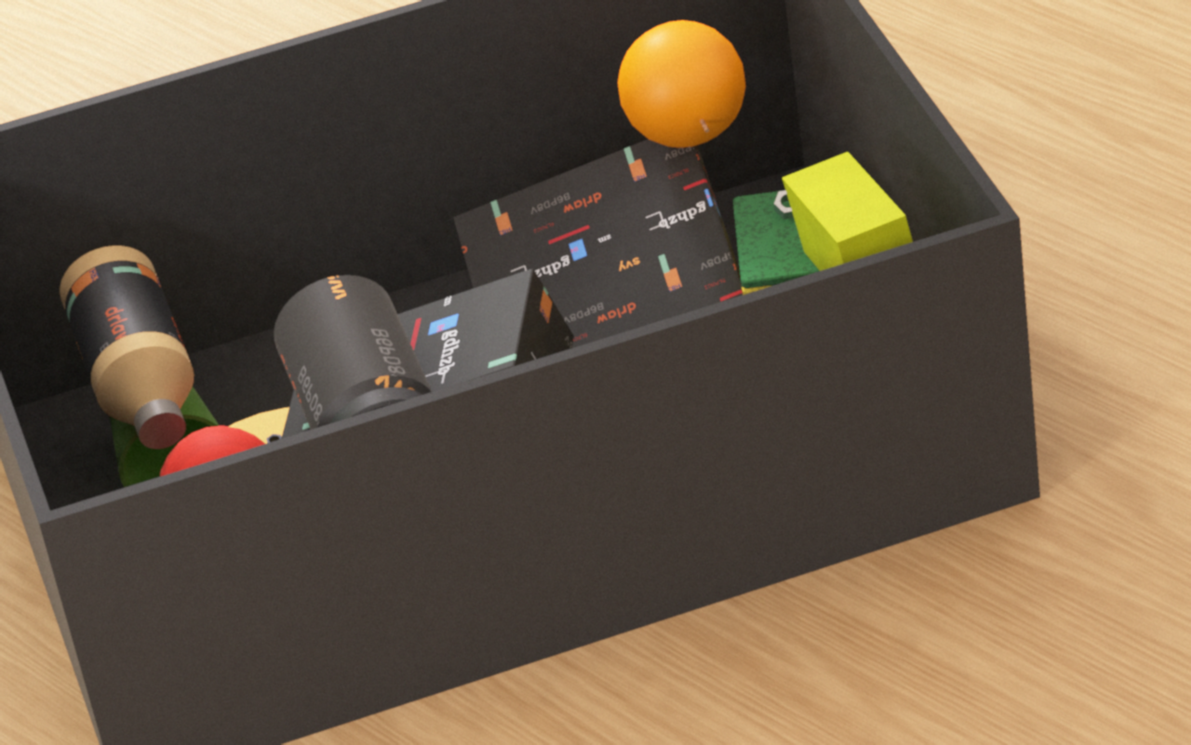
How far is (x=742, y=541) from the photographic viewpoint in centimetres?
241.4

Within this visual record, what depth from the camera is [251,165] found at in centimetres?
261.8

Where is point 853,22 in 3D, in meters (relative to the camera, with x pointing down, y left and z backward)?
(-0.223, -0.165, -2.529)

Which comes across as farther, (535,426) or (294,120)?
(294,120)

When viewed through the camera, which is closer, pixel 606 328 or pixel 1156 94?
pixel 606 328

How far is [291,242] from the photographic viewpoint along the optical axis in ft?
8.743

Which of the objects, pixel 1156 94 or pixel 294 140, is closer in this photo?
pixel 294 140

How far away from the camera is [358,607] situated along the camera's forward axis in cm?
234.6

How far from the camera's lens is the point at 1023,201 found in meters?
2.710

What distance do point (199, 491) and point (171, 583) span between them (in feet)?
0.217

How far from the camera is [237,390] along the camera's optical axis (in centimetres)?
265.4

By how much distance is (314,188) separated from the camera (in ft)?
8.680

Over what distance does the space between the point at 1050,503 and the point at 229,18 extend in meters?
0.857

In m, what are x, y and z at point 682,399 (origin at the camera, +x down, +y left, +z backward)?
(0.016, -0.051, -2.333)

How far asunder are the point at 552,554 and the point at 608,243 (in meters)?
0.266

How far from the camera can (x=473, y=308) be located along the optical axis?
242.3cm

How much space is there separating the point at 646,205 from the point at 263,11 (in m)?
0.561

